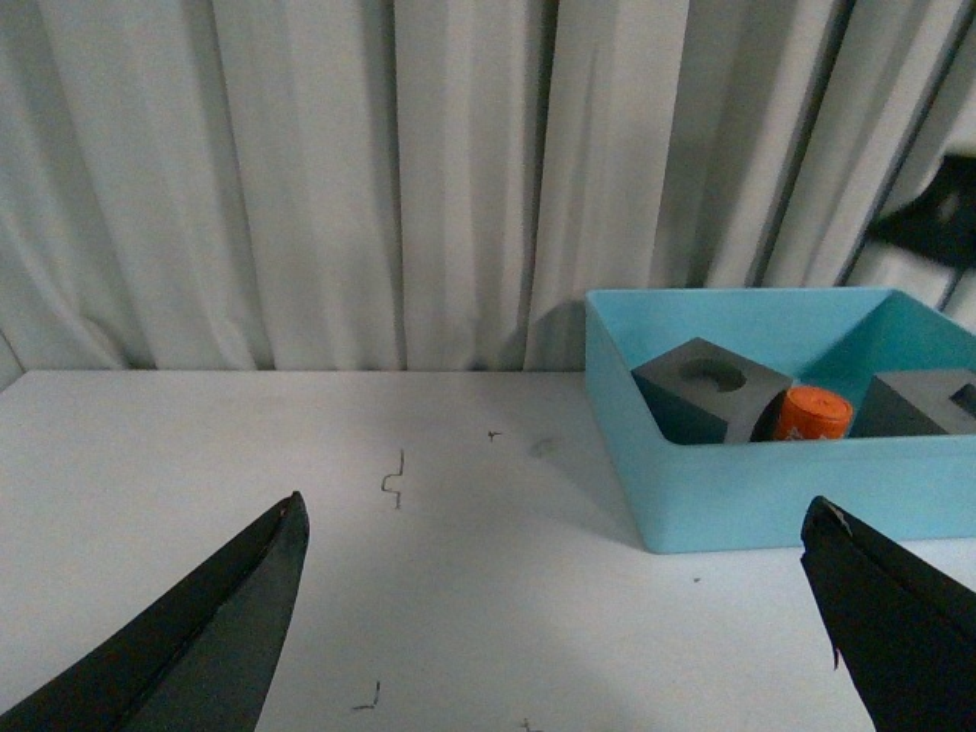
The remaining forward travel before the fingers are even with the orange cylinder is 11.4 in.
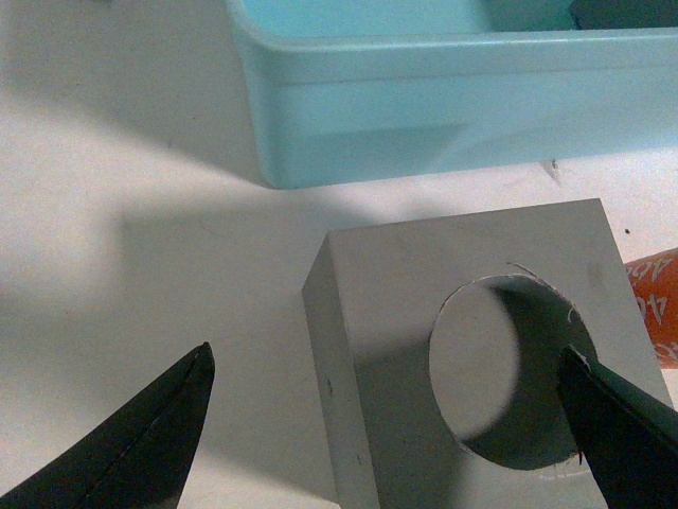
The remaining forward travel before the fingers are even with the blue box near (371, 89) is 2.2 in.
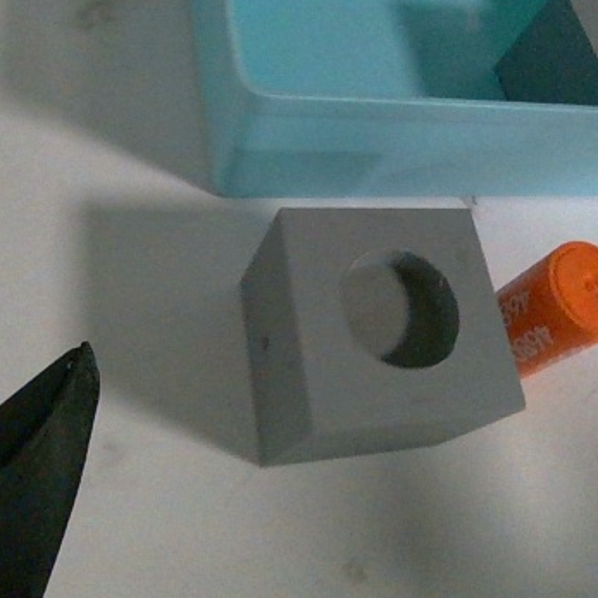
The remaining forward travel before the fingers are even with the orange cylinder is 6.2 in.
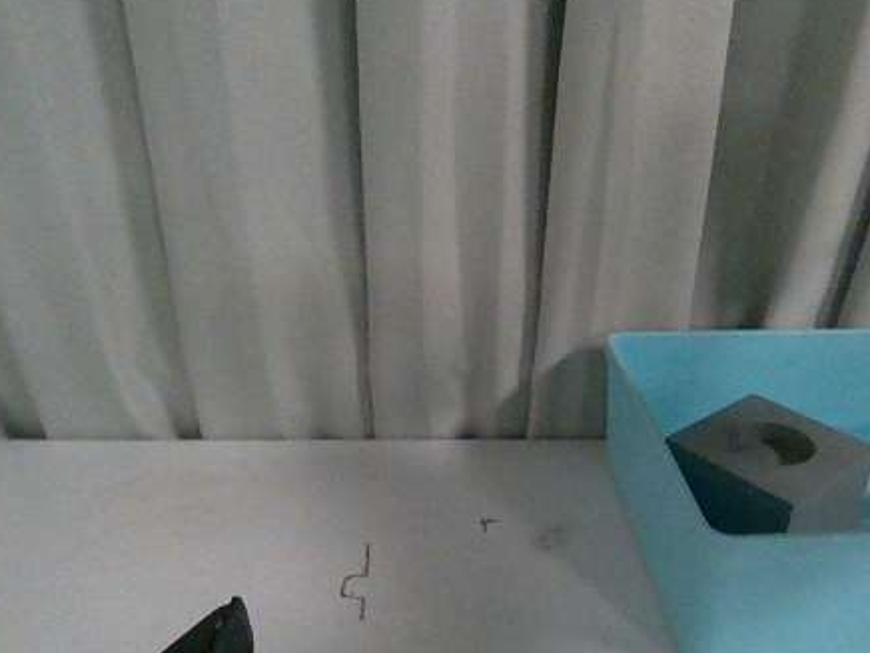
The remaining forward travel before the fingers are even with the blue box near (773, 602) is 8.8 in.
